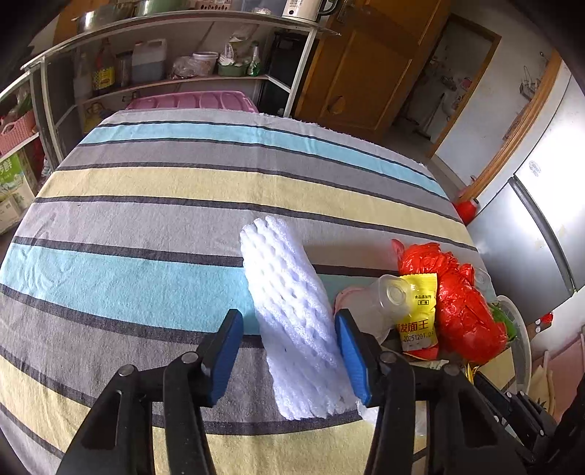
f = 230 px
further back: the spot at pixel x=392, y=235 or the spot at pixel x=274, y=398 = The spot at pixel x=392, y=235
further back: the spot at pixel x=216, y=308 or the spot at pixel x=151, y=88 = The spot at pixel x=151, y=88
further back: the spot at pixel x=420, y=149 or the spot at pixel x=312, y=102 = The spot at pixel x=420, y=149
